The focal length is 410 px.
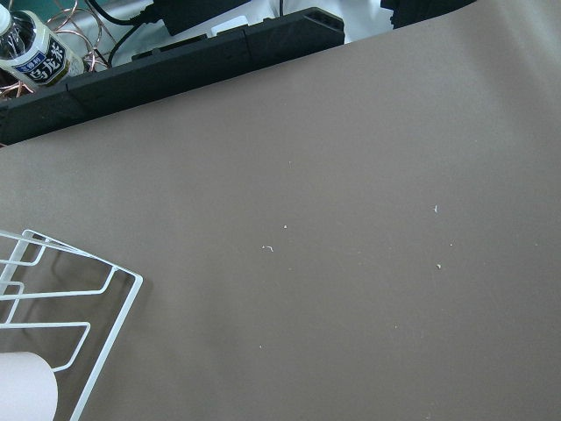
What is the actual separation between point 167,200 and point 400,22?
14.56 inches

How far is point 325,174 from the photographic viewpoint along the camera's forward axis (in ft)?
1.353

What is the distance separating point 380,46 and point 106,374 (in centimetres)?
43.4

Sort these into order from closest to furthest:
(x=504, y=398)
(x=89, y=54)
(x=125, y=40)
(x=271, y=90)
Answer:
(x=504, y=398) → (x=271, y=90) → (x=89, y=54) → (x=125, y=40)

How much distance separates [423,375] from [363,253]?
0.119m

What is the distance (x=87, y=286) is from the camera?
1.313ft

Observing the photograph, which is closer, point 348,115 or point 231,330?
point 231,330

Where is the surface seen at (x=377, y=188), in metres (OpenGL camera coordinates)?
(0.096, 0.025, -0.405)

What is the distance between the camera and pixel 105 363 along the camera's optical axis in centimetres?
38.2

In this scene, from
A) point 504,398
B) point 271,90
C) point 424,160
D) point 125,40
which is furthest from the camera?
point 125,40

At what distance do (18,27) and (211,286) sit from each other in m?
0.298

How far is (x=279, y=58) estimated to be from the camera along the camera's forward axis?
44.5cm

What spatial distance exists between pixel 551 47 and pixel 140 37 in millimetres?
510

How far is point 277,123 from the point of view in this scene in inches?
16.94

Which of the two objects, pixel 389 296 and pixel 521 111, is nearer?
pixel 389 296

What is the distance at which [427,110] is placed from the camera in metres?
0.422

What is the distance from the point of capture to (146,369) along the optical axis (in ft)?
1.239

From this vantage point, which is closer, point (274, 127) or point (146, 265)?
point (146, 265)

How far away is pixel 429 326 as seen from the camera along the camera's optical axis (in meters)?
0.370

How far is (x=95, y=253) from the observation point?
0.408 m

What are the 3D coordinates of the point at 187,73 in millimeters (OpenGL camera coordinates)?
(-97, 145, -424)

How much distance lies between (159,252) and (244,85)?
19.9cm

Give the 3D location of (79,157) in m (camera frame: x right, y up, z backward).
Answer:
(-0.216, 0.059, -0.436)
